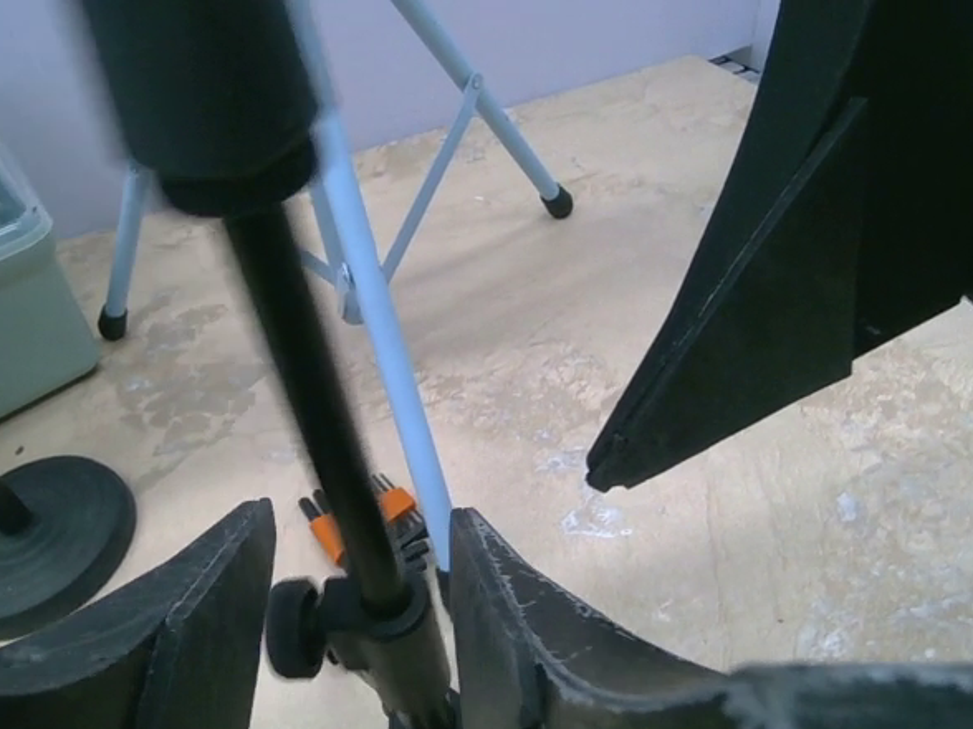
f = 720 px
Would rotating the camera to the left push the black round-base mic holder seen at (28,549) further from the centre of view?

no

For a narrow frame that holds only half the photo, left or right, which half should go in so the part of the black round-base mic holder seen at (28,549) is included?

left

